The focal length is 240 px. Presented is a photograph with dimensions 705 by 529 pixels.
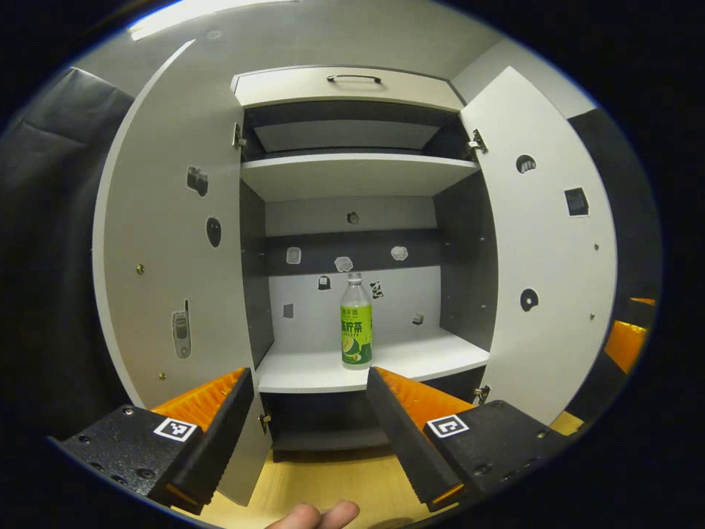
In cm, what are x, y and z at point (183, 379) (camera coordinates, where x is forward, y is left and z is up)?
(14.3, 14.3, -11.8)

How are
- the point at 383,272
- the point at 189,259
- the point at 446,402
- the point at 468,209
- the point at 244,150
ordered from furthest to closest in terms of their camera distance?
the point at 383,272 → the point at 468,209 → the point at 244,150 → the point at 189,259 → the point at 446,402

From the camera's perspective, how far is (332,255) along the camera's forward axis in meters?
0.617

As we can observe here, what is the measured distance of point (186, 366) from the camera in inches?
6.01

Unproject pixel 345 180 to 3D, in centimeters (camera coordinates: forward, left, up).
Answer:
(49.3, 0.9, 21.2)

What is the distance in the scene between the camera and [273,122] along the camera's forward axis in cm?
42.3

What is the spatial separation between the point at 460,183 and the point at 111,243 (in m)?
0.625

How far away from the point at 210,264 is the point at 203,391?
0.180 metres

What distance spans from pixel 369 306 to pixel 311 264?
0.796 ft

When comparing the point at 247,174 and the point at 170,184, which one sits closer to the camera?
the point at 170,184

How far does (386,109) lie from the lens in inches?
16.30

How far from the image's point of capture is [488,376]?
376 mm

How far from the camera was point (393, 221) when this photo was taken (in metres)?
0.643

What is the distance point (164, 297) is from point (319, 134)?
571 mm

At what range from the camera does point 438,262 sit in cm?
66.0

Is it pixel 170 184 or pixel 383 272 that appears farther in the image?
pixel 383 272

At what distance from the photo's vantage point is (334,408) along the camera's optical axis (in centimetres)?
50.4
